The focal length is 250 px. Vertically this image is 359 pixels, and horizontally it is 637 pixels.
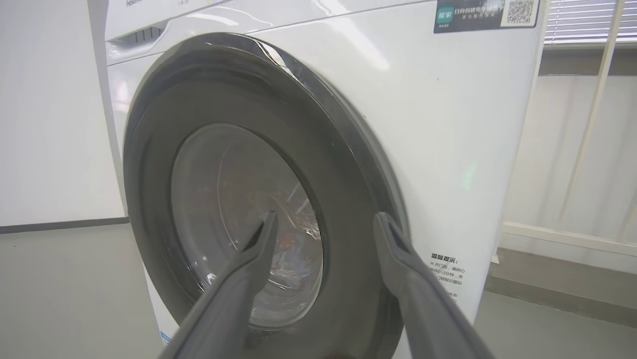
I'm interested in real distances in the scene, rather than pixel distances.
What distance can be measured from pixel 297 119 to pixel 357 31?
88 mm

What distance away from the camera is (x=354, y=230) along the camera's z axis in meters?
0.215

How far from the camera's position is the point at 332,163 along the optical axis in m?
0.207

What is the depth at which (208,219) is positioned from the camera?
1.401 feet

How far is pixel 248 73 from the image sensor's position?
21.6 cm

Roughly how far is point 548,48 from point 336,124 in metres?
1.098

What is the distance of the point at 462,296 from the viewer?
0.215 metres

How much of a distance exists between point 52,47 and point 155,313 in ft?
5.024

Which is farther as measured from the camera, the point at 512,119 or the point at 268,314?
the point at 268,314

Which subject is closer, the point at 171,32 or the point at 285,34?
the point at 285,34

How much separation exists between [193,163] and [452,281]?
0.370 m

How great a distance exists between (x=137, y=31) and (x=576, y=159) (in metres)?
1.288

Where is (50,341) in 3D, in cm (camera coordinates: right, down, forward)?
(-77.2, 41.3, 66.7)

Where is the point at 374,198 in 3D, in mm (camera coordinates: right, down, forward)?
(46, -1, 190)

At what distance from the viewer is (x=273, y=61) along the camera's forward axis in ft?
0.650

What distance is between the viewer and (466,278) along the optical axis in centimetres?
21.0

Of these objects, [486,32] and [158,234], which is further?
[158,234]

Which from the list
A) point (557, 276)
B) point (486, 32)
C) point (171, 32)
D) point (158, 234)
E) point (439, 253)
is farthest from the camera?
point (557, 276)

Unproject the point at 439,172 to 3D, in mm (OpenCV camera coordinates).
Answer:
(102, -23, 200)

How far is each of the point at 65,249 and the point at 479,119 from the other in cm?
172.5

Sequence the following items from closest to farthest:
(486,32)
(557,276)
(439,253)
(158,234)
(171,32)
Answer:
(486,32), (439,253), (171,32), (158,234), (557,276)

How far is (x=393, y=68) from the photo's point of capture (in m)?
0.196

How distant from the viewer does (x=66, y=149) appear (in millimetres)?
1306
